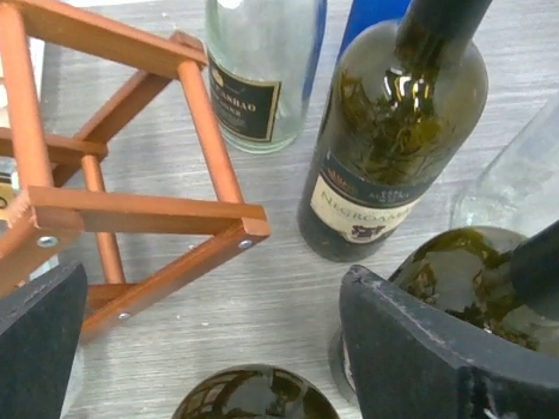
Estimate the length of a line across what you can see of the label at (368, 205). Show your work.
Real size ≈ 5.9 cm
Edges: (313, 188), (405, 217)
Size in the image = √((405 - 313)² + (217 - 188)²) = 96 px
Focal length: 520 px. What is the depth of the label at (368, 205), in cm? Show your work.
Depth = focal length · real size / size in the image = 520 · 5.9 / 96 = 32.0 cm
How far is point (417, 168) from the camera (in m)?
0.259
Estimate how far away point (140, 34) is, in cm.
27.3
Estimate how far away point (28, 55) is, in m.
0.220
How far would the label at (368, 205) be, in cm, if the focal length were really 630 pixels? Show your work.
Depth = focal length · real size / size in the image = 630 · 5.9 / 96 = 38.7 cm
